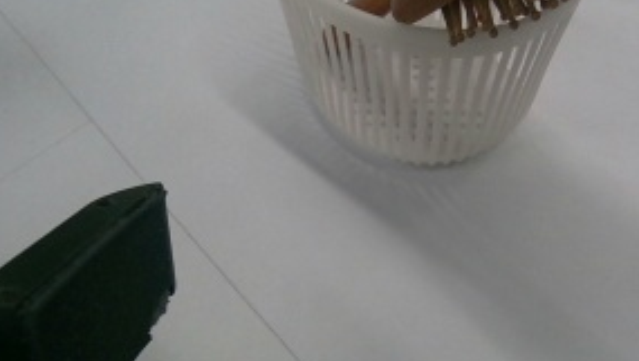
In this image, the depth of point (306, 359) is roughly 20.2 cm.
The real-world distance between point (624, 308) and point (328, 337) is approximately 12.5 cm.
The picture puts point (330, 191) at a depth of 24.3 cm.
